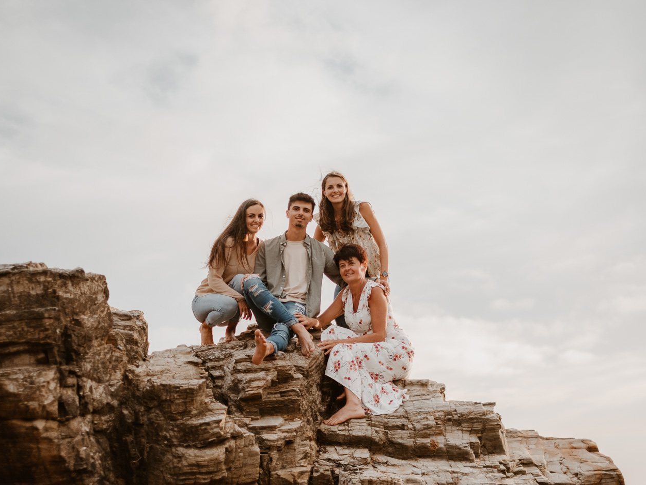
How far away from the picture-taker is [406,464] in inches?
289

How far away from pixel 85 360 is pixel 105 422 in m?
0.80

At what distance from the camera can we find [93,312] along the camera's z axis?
6.53 meters

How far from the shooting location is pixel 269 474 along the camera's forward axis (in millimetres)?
6782

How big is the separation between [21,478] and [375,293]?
17.2ft

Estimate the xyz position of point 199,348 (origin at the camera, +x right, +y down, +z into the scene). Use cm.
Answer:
(-204, 176, 860)

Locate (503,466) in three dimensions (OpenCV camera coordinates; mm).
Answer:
(2626, 3256, 7535)

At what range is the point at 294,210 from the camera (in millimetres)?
9025

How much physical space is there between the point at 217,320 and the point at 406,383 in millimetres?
3400

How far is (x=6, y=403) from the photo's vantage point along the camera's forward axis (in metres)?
5.68

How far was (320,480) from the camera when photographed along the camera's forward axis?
6.94 metres

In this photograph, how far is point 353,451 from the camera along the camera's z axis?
744 cm

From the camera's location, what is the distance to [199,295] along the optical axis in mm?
8997

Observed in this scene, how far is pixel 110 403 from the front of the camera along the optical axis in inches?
256

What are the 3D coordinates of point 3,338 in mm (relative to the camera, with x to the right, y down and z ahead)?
(-3593, 1081, 5852)

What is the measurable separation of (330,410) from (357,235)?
3139 mm

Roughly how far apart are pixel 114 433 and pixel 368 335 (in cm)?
382

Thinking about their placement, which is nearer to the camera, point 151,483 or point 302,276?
point 151,483

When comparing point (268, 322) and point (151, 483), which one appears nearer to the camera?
point (151, 483)

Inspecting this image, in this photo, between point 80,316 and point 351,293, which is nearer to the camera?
point 80,316

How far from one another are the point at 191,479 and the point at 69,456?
1387mm
